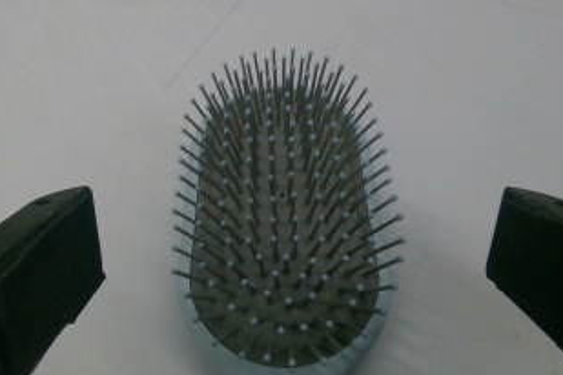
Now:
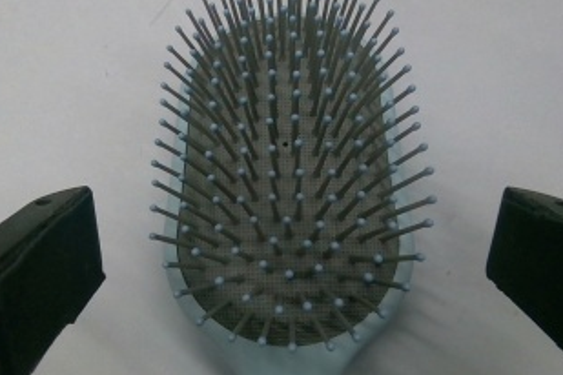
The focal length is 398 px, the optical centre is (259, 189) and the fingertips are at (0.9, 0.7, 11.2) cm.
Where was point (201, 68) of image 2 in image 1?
[212, 133]
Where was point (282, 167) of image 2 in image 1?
[280, 214]
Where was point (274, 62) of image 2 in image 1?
[272, 129]
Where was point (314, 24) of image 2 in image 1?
[304, 99]
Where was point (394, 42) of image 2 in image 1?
[369, 113]
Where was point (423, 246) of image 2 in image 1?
[400, 282]
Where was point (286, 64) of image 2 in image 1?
[282, 129]
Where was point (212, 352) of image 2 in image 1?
out of view
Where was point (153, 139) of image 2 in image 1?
[172, 191]
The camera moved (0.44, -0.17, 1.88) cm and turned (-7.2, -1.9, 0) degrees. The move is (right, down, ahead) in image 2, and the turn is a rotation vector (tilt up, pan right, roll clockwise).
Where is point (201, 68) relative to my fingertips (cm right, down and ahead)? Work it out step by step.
Same point in image 1: (212, 133)
Lens distortion: small
Corrected for the turn = (212, 133) rotated by (7.2, 1.9, 0) degrees = (224, 81)
Parallax in x = 224 − 201 = 23 px
Pixels from centre = 224 − 259 = -35 px
Depth = (focal length × move right − pixels from centre × move ahead) / parallax = (398 × 0.44 − (-35) × 1.88) / 23 = (175.12 − (-65.8)) / 23 = 240.92 / 23 = 10.5 cm
Right of the camera = (x − centre x) × depth / focal length = (201 − 259) × 10.5 / 398 = -1.5 cm
Down from the camera = (y − centre y) × depth / focal length = (68 − 189) × 10.5 / 398 = -3.2 cm
From the fingertips = (right, down, depth) − fingertips = (-1.5, -3.2, 10.5) − (0.9, 0.7, 11.2) = (-2.4, -3.9, -0.7) cm
Would closing now pinch that exact spot? no
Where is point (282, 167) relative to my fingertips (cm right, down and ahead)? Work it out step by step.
Same point in image 1: (280, 214)
Lens distortion: small
Corrected for the turn = (280, 214) rotated by (7.2, 1.9, 0) degrees = (293, 164)
Parallax in x = 293 − 282 = 11 px
Pixels from centre = 293 − 259 = 34 px
Depth = (focal length × move right − pixels from centre × move ahead) / parallax = (398 × 0.44 − 34 × 1.88) / 11 = (175.12 − 63.92) / 11 = 111.2 / 11 = 10.1 cm
Right of the camera = (x − centre x) × depth / focal length = (282 − 259) × 10.1 / 398 = 0.6 cm
Down from the camera = (y − centre y) × depth / focal length = (167 − 189) × 10.1 / 398 = -0.6 cm
From the fingertips = (right, down, depth) − fingertips = (0.6, -0.6, 10.1) − (0.9, 0.7, 11.2) = (-0.3, -1.3, -1.1) cm
Would closing now pinch that exact spot? maybe
